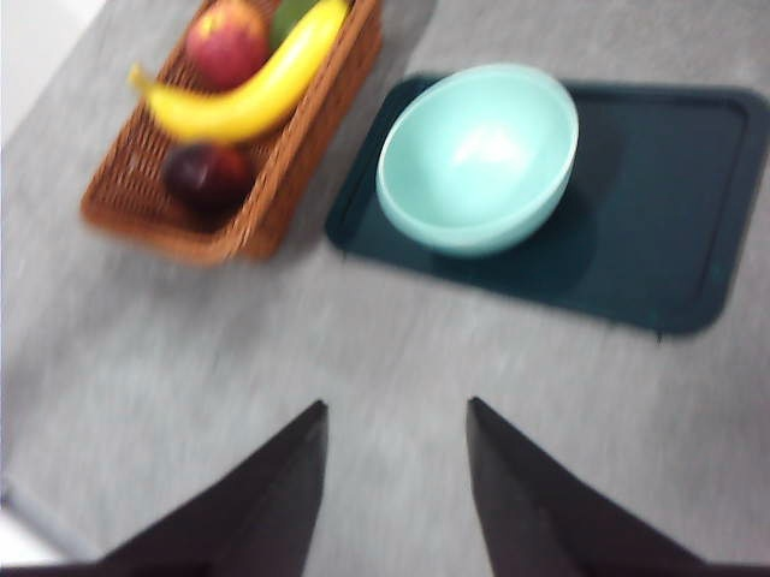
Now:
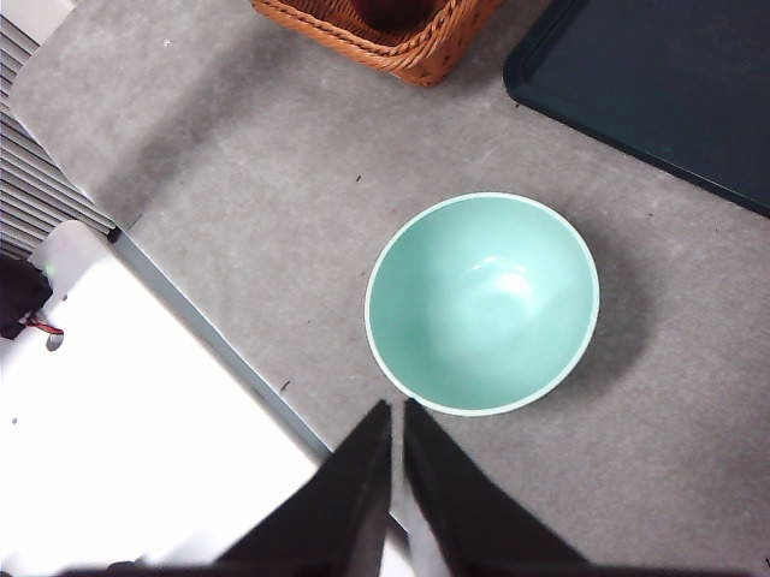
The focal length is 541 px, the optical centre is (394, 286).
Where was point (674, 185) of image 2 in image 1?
[487, 298]
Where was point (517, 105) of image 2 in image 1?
[345, 256]
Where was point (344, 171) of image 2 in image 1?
[201, 358]
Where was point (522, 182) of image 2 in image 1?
[363, 326]
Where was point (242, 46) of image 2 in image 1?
[91, 259]
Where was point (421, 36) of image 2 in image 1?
[234, 225]
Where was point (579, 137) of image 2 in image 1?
[401, 274]
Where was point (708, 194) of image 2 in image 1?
[516, 299]
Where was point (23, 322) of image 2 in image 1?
out of view
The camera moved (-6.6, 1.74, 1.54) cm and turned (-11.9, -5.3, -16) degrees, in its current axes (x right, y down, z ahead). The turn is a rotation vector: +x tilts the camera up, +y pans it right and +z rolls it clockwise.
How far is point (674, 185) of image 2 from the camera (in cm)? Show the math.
Match in image 1: (487, 298)
Lens distortion: small
With the camera's turn undone = (487, 298) rotated by (11.9, 5.3, 16) degrees = (549, 218)
Disparity in x = 549 − 674 = -125 px
Pixels from centre = 549 − 394 = 155 px
Depth = (focal length × move right − pixels from centre × move ahead) ÷ disparity = (541 × (-6.6) − 155 × 1.54) ÷ (-125) = (-3570.6 − 238.7) ÷ (-125) = -3809.3 ÷ (-125) = 30.5 cm
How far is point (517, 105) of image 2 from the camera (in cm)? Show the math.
Match in image 1: (345, 256)
Lens distortion: small
With the camera's turn undone = (345, 256) rotated by (11.9, 5.3, 16) degrees = (420, 136)
Disparity in x = 420 − 517 = -97 px
Pixels from centre = 420 − 394 = 26 px
Depth = (focal length × move right − pixels from centre × move ahead) ÷ disparity = (541 × (-6.6) − 26 × 1.54) ÷ (-97) = (-3570.6 − 40.04) ÷ (-97) = -3610.64 ÷ (-97) = 37.2 cm
